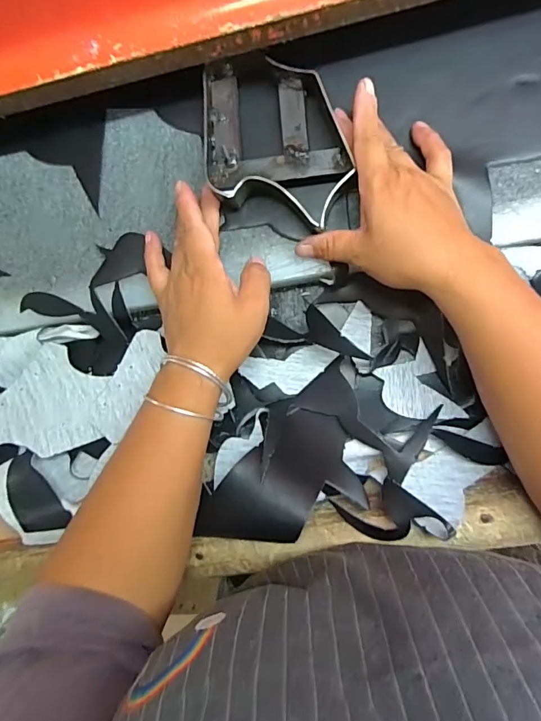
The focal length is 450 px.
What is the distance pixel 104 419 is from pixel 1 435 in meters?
0.094

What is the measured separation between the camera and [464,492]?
36.1cm

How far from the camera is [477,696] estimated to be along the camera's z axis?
168mm

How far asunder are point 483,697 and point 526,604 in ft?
0.154

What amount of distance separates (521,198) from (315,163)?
163mm

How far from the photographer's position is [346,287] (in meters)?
0.399

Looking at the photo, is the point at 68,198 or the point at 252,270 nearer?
the point at 252,270

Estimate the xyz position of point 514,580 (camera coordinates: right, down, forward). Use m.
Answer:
(0.114, 0.102, 0.210)

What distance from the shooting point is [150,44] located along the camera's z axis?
1.036ft

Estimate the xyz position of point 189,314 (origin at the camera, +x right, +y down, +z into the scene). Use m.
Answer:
(-0.061, -0.035, 0.339)

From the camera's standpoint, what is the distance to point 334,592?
236 millimetres

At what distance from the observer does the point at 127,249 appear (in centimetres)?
39.5

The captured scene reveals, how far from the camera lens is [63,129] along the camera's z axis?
0.396 m

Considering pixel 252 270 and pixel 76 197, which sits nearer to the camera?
pixel 252 270

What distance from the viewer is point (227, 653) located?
0.204 metres

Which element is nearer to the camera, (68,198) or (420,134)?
(420,134)

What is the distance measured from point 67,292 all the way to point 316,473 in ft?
0.875

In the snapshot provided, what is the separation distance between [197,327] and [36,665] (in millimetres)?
227

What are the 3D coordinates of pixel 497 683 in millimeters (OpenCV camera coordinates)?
(85, 121, 169)

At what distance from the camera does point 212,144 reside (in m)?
0.361

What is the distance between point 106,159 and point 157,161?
46 millimetres
